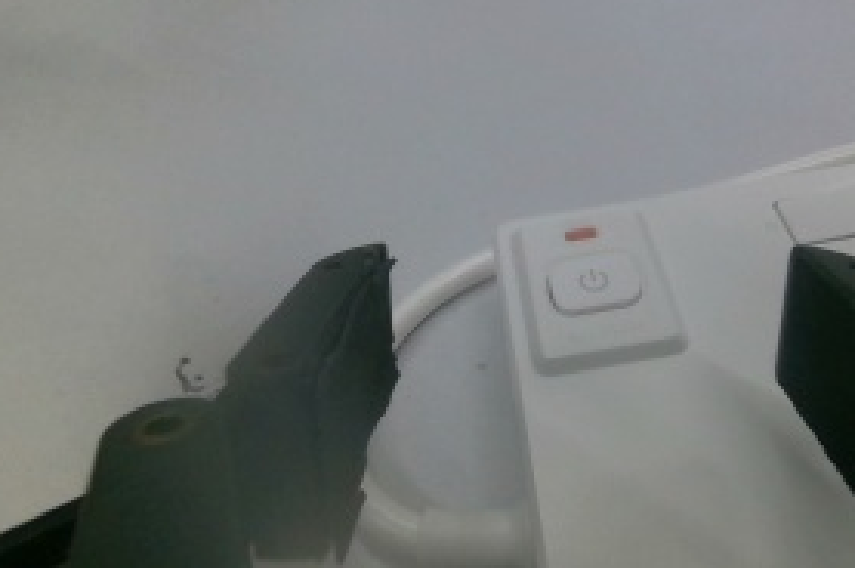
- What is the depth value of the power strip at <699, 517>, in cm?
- ~10.2 cm
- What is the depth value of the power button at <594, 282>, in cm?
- ~13.4 cm
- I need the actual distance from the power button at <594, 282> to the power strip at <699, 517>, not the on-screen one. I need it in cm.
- ~4.9 cm
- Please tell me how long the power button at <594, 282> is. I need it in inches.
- ~0.7 in
